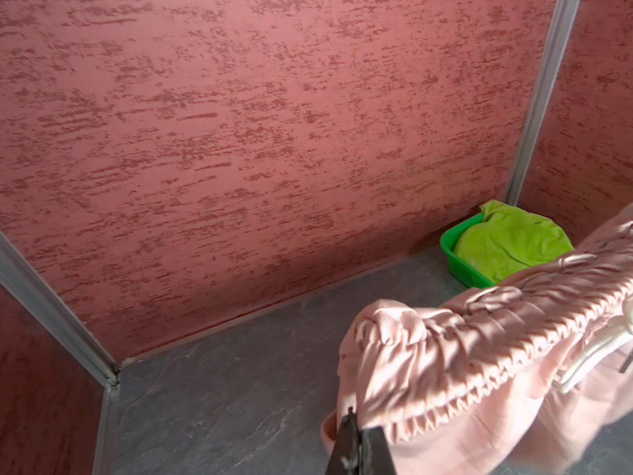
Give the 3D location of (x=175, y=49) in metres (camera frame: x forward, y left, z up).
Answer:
(0.531, 0.210, 0.267)

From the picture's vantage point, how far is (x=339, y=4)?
557mm

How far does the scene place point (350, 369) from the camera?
9.9cm

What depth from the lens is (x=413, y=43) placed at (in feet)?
2.072

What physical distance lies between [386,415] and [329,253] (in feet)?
2.555

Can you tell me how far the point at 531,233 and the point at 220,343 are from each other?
0.855 m

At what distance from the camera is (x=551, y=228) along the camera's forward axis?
773mm

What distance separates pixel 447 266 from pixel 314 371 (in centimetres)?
47.3

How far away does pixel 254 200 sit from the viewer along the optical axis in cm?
70.9

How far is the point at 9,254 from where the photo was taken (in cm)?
60.9

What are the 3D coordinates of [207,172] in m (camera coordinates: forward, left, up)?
(0.646, 0.201, 0.115)

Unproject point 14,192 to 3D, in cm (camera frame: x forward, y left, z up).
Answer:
(57.7, 47.0, 6.5)

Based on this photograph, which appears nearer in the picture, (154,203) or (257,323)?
(154,203)

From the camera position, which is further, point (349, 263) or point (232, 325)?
point (349, 263)

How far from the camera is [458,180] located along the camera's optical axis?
0.874 m

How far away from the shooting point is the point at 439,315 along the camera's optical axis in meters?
0.119

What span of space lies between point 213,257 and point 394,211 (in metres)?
0.465

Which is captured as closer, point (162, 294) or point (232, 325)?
point (162, 294)

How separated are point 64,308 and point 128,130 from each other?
14.91 inches

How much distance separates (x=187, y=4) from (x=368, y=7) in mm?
293

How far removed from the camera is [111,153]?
0.585m
